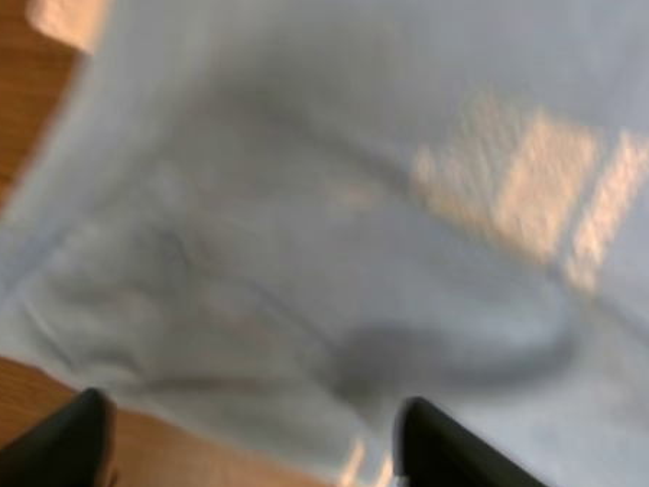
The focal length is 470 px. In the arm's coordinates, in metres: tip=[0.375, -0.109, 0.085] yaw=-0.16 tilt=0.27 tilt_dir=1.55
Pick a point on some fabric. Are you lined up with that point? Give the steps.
Fabric: at (360, 205)
Spot straight below the gripper: (263, 290)
Error right in the image ≈ 0.036 m
Error up in the image ≈ 0.034 m
Image right, in the arm's axes = (cos(yaw), sin(yaw)) = (cos(-0.16), sin(-0.16)) = (0.987, -0.159)
Image up, in the arm's axes = (-sin(yaw), cos(yaw)) = (0.159, 0.987)
Move = error right * image right + error up * image up = 0.036 * (0.987, -0.159) + 0.034 * (0.159, 0.987) = (0.041, 0.028) m
Target = tip + move = (0.375, -0.109) + (0.041, 0.028) = (0.416, -0.081) m
Length of the move = sqrt(0.041^2 + 0.028^2) = 0.050 m
Lined up (within 0.02 m)? 0.050 >= 0.02, so no
